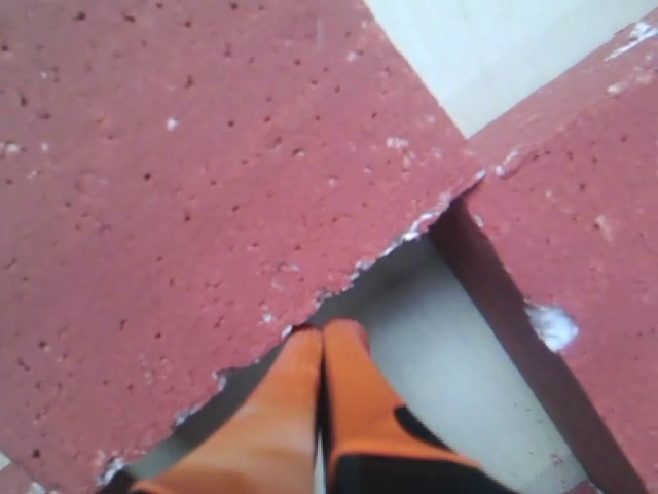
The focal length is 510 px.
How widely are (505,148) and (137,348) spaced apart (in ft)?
0.306

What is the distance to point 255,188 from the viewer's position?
10.5cm

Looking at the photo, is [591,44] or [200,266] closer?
[200,266]

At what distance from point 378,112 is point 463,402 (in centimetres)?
11.4

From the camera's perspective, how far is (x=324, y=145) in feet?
0.345

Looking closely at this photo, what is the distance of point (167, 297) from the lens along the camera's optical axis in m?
0.106

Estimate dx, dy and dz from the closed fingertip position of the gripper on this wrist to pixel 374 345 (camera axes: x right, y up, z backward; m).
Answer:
(0.016, -0.008, -0.049)

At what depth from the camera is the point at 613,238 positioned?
0.118 metres

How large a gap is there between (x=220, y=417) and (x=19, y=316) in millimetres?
83

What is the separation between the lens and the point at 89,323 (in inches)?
4.15

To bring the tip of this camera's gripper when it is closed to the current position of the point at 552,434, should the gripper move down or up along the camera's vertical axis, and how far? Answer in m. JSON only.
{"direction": "down", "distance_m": 0.040}

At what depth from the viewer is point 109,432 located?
0.109 meters

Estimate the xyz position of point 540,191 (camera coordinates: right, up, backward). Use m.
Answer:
(0.047, 0.007, -0.112)

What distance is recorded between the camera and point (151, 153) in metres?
0.102

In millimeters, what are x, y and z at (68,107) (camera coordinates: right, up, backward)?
(-50, 23, -99)

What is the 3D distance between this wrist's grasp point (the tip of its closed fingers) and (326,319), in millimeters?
46

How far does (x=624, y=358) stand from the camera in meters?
0.123

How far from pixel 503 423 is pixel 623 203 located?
9.4cm

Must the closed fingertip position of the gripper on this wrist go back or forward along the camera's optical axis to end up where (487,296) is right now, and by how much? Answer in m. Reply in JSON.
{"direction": "forward", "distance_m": 0.024}

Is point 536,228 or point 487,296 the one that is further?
point 487,296

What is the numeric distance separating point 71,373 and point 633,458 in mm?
133

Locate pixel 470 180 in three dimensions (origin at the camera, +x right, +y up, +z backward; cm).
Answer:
(3.1, 1.0, -10.9)

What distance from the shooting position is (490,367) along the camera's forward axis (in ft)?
0.564

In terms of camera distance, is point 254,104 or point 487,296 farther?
point 487,296
